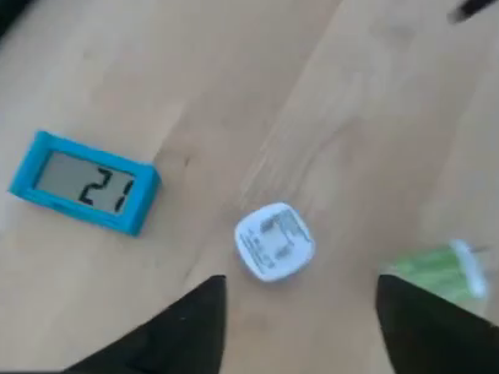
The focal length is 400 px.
I need to move sideways to line up with the green plug at (437, 270), and the move is 0.07 m right.
The forward offset of the white plug at (275, 243) from the gripper's fingertips along the gripper's axis is 0.06 m.
Counting only the direction the gripper points, the green plug at (437, 270) is ahead of the jaw tips by 0.06 m.
